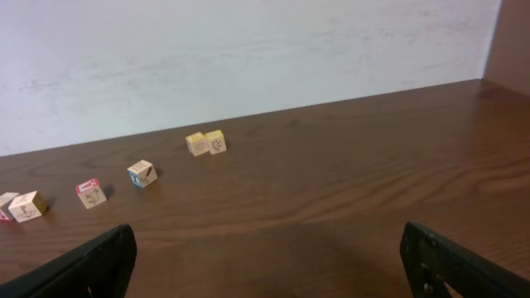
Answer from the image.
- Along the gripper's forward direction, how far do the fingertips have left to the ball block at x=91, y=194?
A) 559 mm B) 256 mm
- B
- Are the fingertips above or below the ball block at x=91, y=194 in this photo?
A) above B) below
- B
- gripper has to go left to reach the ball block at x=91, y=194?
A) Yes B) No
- A
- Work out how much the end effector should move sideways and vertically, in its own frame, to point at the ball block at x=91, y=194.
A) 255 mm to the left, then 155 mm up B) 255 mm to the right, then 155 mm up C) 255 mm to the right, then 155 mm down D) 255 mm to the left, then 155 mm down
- D
